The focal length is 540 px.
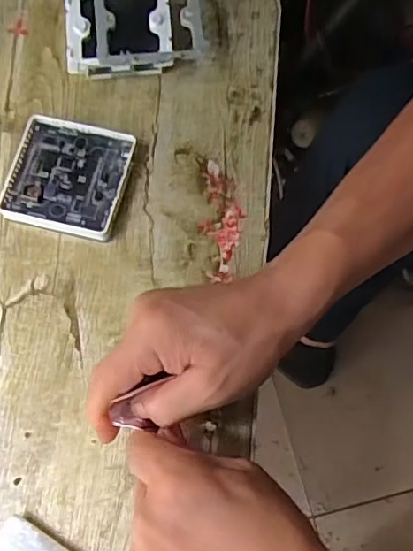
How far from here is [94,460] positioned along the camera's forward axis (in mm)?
364

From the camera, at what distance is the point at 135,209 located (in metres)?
0.442

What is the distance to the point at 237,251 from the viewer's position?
1.393 feet

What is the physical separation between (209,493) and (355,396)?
0.657 metres

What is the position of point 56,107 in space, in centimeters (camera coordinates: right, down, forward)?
(-12.3, -13.2, 48.6)

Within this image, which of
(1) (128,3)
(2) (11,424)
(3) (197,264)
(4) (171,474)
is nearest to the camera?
(4) (171,474)

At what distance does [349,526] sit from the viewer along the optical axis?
765mm

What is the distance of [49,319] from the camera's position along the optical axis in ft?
1.337

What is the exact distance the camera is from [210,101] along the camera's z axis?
0.482 m

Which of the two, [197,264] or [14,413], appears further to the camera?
[197,264]

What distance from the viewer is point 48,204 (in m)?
0.434

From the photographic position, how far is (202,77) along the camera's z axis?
492mm

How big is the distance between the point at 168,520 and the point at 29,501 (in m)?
0.159

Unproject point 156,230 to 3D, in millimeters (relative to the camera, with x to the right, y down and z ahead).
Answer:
(-38, -30, 435)

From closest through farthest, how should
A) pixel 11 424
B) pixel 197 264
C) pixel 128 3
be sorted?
pixel 11 424 < pixel 197 264 < pixel 128 3

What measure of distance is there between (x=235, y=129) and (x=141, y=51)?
0.094m

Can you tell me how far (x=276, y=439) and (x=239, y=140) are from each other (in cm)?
51.3

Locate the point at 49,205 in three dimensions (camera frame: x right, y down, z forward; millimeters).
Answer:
(-119, -48, 434)

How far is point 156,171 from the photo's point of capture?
45.6cm

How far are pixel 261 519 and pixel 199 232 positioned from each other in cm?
24.3

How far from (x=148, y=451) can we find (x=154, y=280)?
0.164 metres

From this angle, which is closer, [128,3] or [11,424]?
[11,424]

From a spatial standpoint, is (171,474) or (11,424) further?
(11,424)
